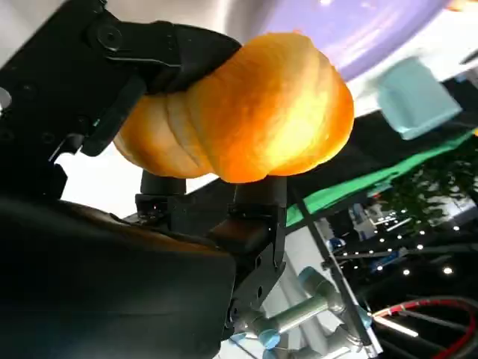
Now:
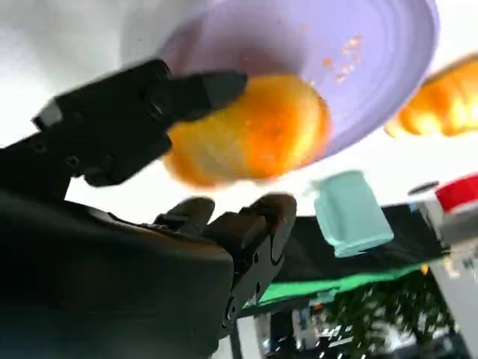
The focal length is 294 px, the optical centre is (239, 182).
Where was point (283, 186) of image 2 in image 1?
hidden
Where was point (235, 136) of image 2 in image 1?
moved
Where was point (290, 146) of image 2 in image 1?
moved
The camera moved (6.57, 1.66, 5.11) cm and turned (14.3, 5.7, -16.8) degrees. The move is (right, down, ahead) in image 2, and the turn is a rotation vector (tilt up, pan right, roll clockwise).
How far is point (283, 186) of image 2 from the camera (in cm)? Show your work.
Same point in image 1: hidden, so can't triangulate
Depth by eye ~ 40.6 cm
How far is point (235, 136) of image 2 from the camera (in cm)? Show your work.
Same point in image 1: it moved, so can't triangulate
Depth by eye ~ 13.9 cm
